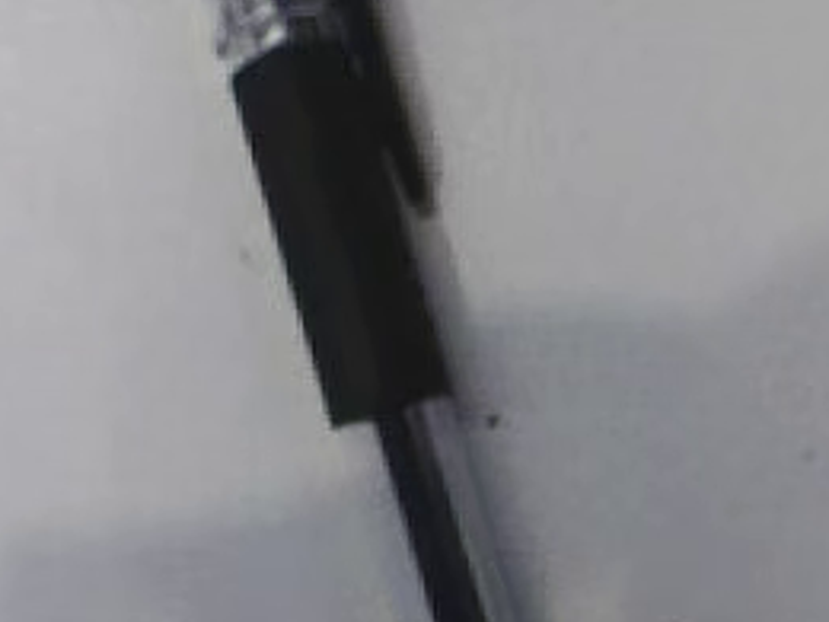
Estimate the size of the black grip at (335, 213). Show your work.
Real span ≈ 3.0 cm
Endpoints: (286, 45), (393, 409)
Span in pixels = √((393 - 286)² + (409 - 45)²) = 379 px
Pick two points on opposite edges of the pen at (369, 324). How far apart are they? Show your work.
Real span ≈ 1.0 cm
Endpoints: (308, 343), (430, 307)
Span in pixels = √((430 - 308)² + (343 - 307)²) = 127 px
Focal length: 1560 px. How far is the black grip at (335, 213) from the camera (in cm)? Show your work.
Distance from the camera = focal length × real span / span in pixels = 1560 × 3.0 / 379 = 12.3 cm
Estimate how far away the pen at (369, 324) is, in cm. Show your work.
Distance from the camera = focal length × real span / span in pixels = 1560 × 1.0 / 127 = 12.3 cm
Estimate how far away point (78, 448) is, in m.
0.13
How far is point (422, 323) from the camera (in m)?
0.12
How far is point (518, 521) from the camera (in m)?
0.13
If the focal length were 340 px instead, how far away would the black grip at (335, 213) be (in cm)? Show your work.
Distance from the camera = focal length × real span / span in pixels = 340 × 3.0 / 379 = 2.7 cm
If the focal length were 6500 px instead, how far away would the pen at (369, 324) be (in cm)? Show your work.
Distance from the camera = focal length × real span / span in pixels = 6500 × 1.0 / 127 = 51.2 cm
